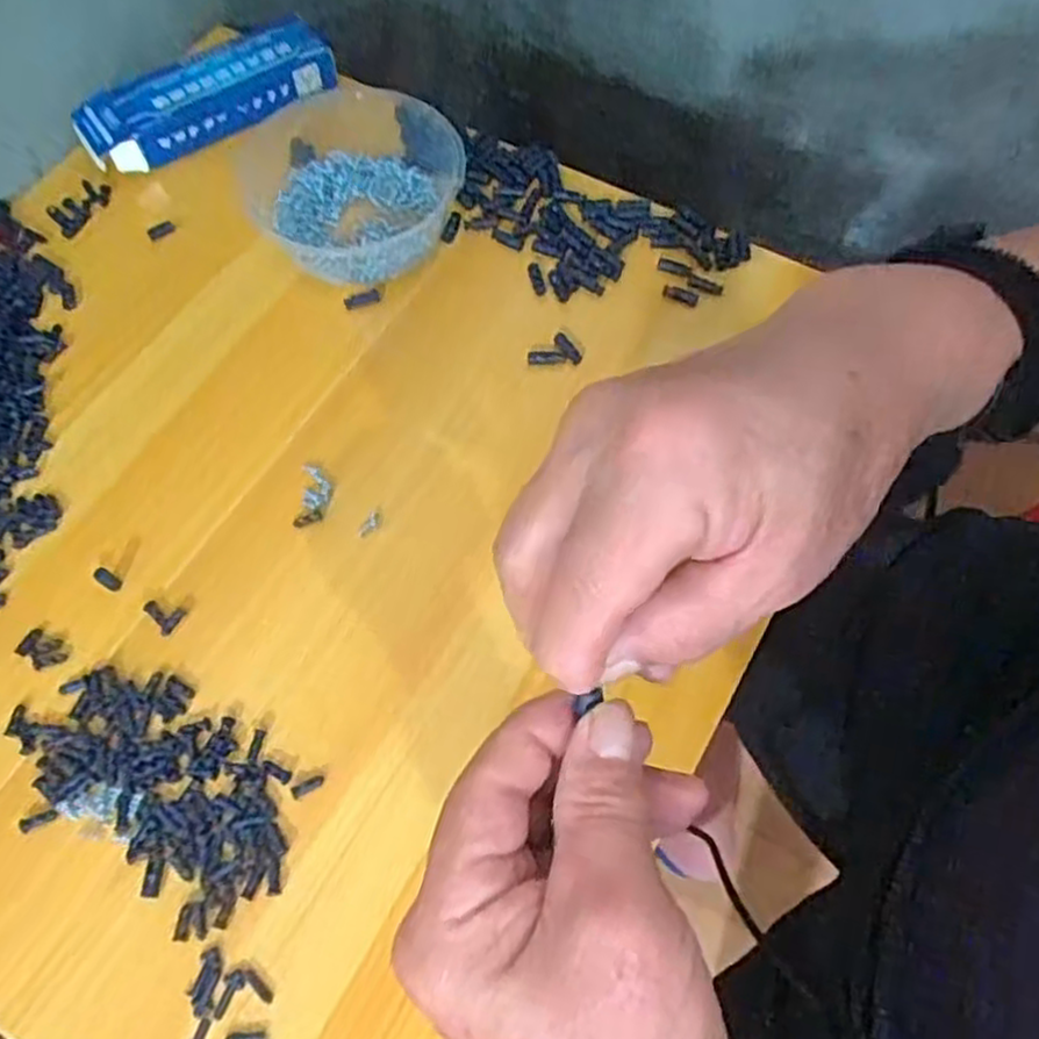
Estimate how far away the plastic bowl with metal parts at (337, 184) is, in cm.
56.4
